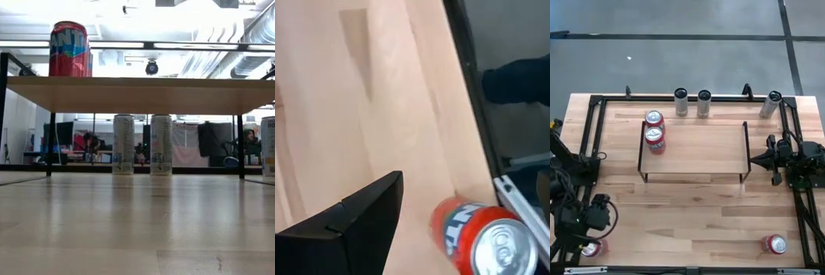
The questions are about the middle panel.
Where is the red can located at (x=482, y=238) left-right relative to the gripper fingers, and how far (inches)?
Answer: 0.6in right
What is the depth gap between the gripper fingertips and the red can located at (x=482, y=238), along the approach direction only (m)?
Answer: 0.056m
